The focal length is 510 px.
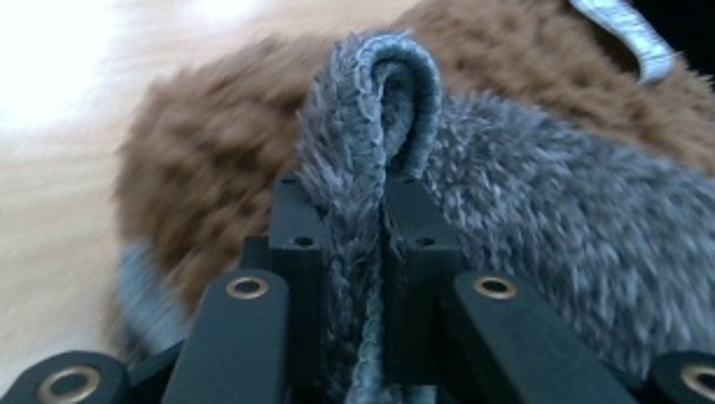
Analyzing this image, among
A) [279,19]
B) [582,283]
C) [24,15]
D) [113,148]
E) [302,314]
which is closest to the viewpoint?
[302,314]

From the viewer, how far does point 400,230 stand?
90 mm

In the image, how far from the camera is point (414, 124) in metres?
0.125

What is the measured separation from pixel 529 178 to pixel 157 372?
98mm

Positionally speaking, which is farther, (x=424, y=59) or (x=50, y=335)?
(x=50, y=335)

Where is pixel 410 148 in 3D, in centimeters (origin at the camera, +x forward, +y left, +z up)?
(12.6, -1.2, 1.3)

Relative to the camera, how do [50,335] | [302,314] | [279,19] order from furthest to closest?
[279,19], [50,335], [302,314]

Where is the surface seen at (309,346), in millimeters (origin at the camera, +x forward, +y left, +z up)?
(87, 8, -25)

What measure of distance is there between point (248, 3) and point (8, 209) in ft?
0.768

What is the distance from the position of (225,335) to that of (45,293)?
0.148 metres

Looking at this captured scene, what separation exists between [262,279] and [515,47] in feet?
0.488

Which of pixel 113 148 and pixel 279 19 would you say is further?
pixel 279 19

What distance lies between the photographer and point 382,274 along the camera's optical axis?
9.7cm

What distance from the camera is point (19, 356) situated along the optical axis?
15.8 cm

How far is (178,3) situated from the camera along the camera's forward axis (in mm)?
332

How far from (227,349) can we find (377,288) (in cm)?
4.0

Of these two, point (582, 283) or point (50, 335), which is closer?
point (582, 283)

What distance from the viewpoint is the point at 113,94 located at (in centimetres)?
25.4

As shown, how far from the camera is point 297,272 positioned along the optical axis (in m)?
0.085

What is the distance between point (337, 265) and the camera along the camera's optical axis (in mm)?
96

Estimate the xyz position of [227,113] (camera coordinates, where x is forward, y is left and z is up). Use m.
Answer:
(0.153, 0.040, 0.027)

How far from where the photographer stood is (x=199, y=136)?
0.489 ft

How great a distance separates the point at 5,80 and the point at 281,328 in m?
0.245
